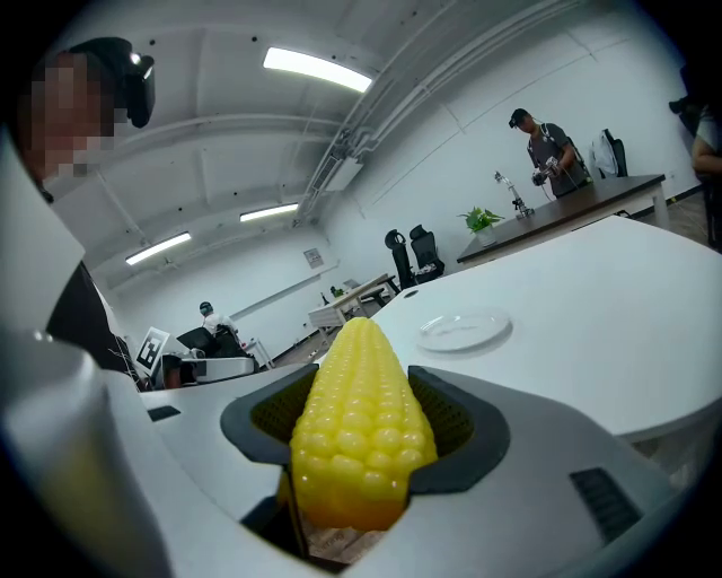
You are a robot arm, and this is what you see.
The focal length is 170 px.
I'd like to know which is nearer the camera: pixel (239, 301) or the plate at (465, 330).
the plate at (465, 330)
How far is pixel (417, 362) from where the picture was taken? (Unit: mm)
273 mm
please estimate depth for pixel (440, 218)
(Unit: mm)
2662 mm
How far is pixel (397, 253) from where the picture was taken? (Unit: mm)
1463 mm
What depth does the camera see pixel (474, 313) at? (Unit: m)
0.301 m
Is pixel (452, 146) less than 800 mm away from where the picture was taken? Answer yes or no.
no
